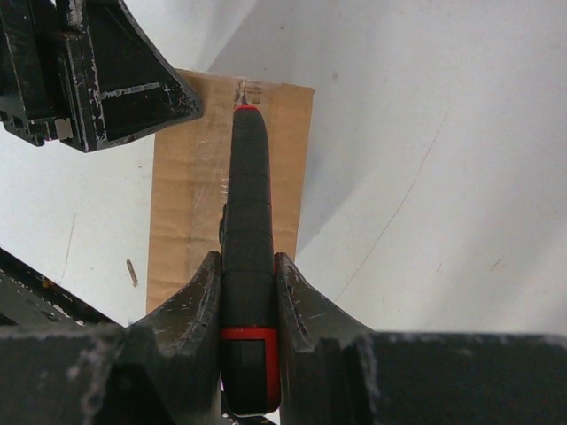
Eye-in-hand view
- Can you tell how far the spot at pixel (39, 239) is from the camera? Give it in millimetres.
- Around 357 millimetres
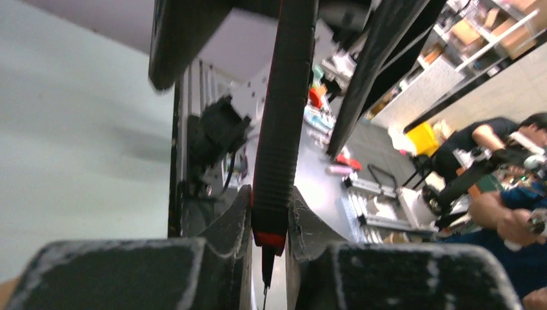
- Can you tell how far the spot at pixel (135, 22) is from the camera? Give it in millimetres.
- Around 625 millimetres
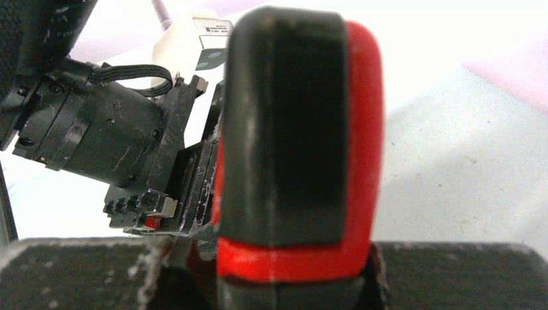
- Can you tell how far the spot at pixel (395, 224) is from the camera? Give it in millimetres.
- Around 341 millimetres
